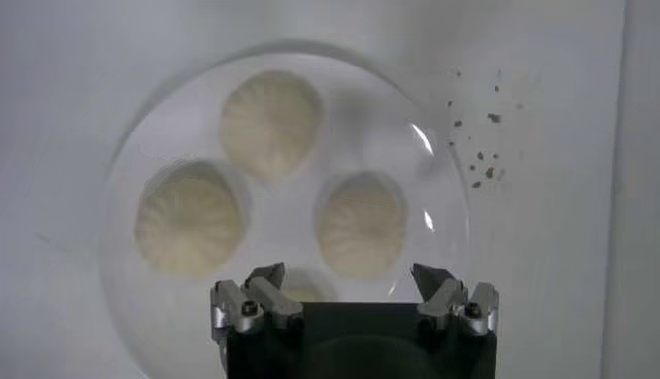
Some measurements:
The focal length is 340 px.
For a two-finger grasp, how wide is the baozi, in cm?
8.2
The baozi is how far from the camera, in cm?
29.9
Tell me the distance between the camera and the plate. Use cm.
27.2
